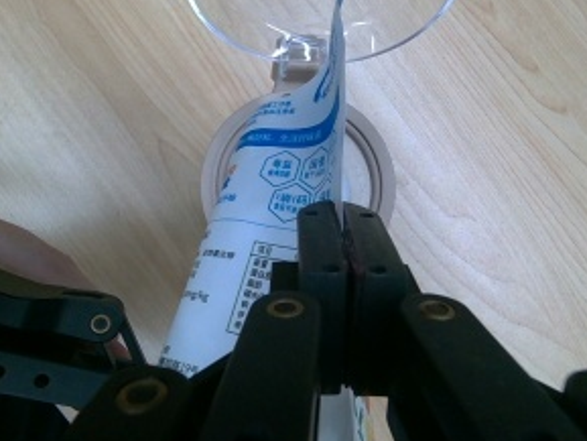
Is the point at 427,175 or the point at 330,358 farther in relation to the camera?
the point at 427,175

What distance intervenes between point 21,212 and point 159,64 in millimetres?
118

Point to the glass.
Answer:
[321,19]

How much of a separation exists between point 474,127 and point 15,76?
280 mm

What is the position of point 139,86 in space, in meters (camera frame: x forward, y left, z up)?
(0.263, 0.092, 0.080)

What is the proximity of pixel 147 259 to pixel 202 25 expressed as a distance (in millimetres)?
145

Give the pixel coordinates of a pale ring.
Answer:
(370,153)

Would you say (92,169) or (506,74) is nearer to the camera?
(92,169)

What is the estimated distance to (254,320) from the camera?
0.231ft

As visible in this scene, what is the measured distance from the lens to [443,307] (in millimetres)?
74

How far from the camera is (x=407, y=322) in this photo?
71mm

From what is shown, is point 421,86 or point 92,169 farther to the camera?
point 421,86

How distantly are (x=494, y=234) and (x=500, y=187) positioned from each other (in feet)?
0.100

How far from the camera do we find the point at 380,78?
0.278 metres

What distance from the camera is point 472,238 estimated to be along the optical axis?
0.280 m

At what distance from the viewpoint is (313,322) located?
0.070 m

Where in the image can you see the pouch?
(275,194)

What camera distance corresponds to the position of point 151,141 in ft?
0.863

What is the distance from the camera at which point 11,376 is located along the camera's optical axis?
0.106 m

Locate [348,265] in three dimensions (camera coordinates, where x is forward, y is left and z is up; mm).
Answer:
(87, -11, -9)
